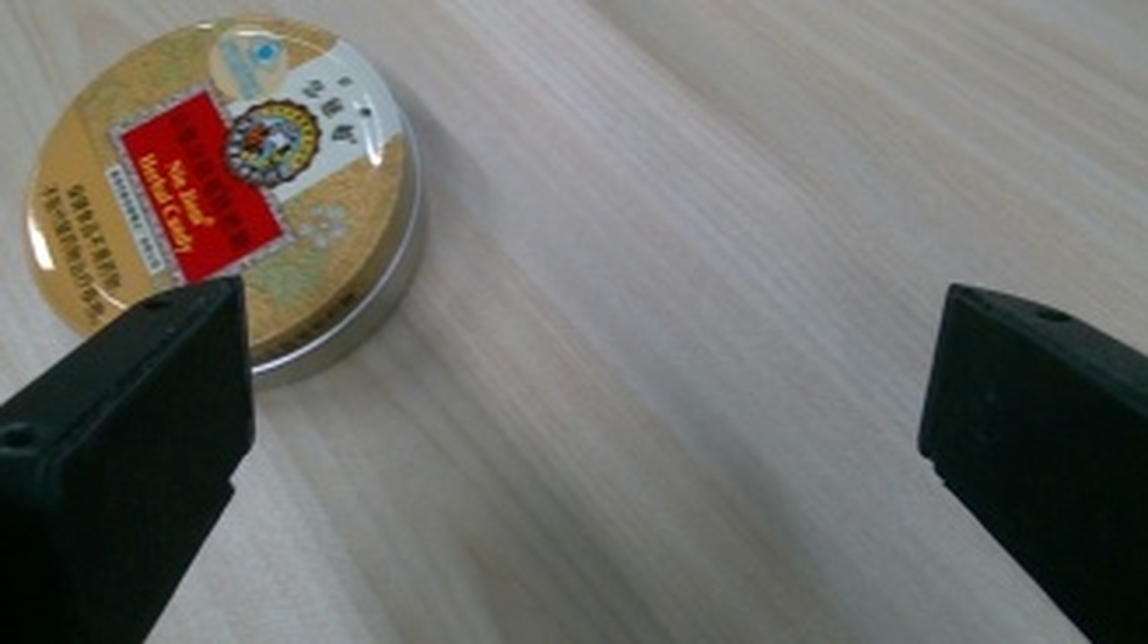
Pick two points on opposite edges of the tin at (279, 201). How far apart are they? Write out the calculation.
Actual span ≈ 7.2 cm
Endpoints: (51, 136), (417, 241)
Apparent span = √((417 − 51)² + (241 − 136)²) = 381 px
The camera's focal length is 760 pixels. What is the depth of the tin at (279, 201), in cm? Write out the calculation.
Distance = focal length × actual span ÷ apparent span = 760 × 7.2 ÷ 381 = 14.4 cm
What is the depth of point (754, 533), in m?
0.126
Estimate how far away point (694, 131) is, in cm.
15.7
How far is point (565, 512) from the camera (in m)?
0.130
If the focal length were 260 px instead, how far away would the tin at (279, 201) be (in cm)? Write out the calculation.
Distance = focal length × actual span ÷ apparent span = 260 × 7.2 ÷ 381 = 4.9 cm
